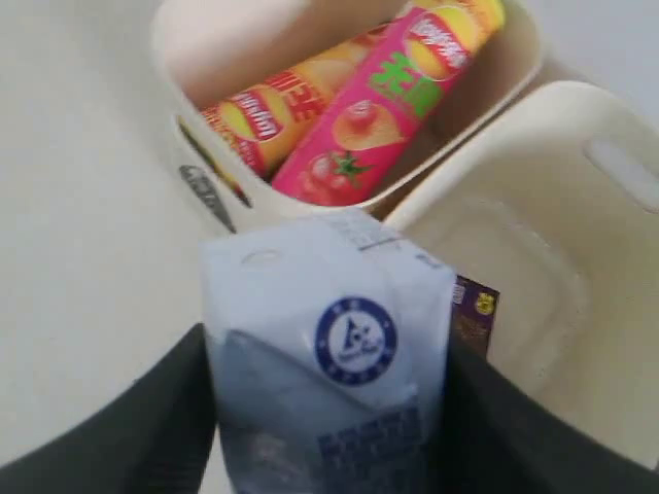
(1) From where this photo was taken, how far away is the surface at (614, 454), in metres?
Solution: Around 0.070 metres.
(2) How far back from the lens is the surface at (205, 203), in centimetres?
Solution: That's 37.3 centimetres.
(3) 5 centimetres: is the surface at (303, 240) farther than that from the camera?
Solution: yes
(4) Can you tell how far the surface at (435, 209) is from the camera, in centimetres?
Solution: Somewhere near 44.4 centimetres.
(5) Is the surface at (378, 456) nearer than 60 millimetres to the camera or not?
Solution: no
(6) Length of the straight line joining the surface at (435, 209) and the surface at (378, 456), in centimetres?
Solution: ~36.4 centimetres
